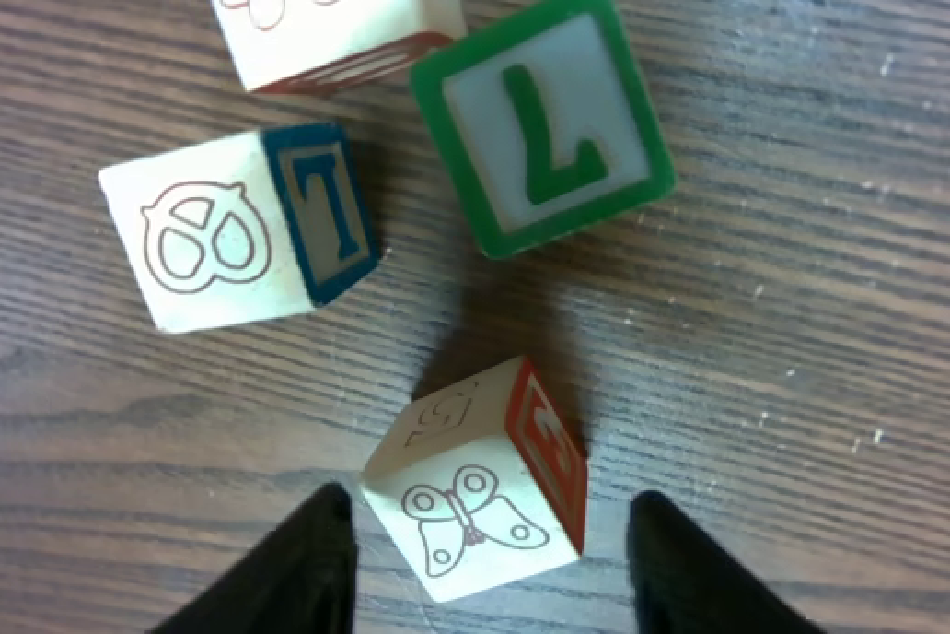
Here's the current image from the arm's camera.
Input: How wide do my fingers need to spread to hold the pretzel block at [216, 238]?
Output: 4.0 centimetres
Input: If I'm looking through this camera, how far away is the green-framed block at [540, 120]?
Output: 8.0 centimetres
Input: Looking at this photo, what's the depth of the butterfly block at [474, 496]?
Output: 10.0 centimetres
